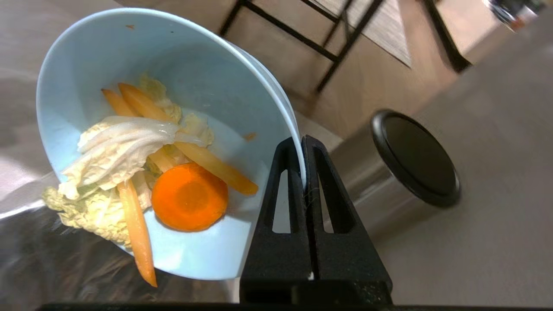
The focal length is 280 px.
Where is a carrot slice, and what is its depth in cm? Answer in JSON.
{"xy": [189, 191], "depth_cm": 16.5}
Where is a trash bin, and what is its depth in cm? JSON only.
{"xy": [392, 161], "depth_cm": 43.1}
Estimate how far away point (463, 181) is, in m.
0.548
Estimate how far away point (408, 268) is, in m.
0.556
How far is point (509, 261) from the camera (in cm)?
40.4
